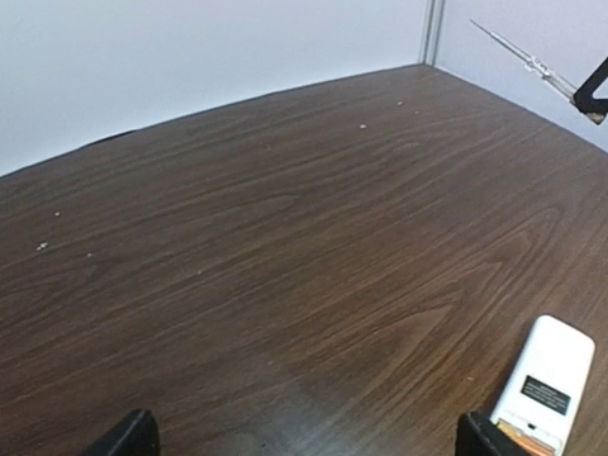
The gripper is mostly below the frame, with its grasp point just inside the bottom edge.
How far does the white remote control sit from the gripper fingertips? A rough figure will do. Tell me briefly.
215 millimeters, roughly.

